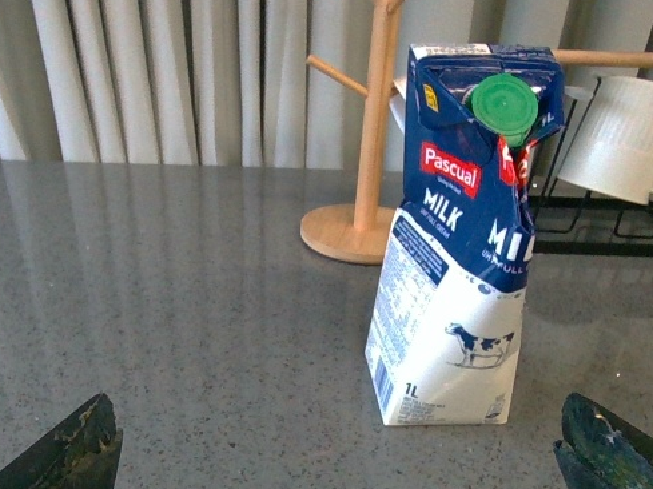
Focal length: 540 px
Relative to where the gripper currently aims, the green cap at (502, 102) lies 90 mm to the right and 24 mm up.
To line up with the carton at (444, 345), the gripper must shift right.
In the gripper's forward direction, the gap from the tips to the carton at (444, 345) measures 144 mm.
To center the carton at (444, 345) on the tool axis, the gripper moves 74 mm to the right and 91 mm down.
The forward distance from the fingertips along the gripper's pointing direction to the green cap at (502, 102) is 169 mm.
